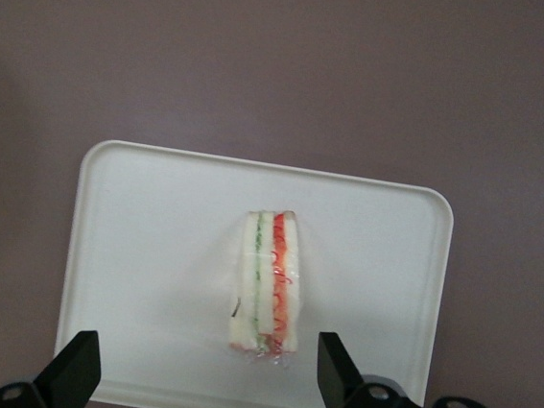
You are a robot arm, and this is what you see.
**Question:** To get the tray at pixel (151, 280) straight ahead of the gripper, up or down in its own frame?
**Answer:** Move down.

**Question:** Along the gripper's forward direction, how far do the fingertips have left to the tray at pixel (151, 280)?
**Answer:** It's 21.5 cm.

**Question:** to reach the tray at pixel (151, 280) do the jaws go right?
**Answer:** No.

